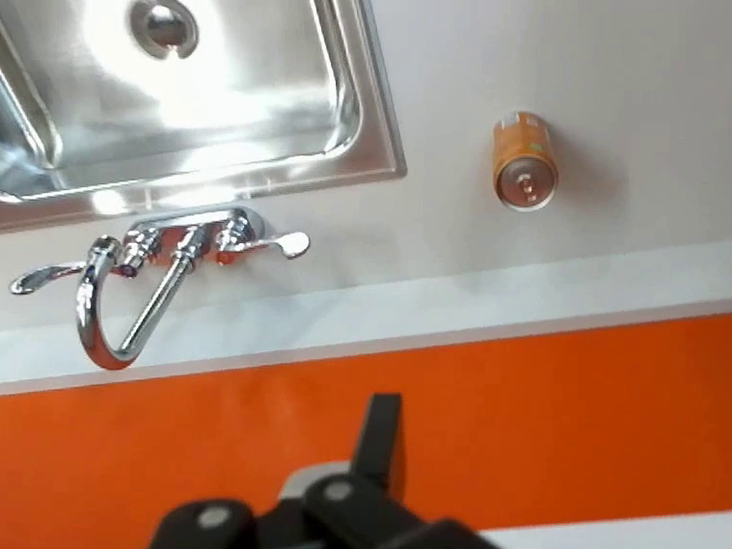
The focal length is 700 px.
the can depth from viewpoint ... 624 millimeters
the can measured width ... 56 millimeters
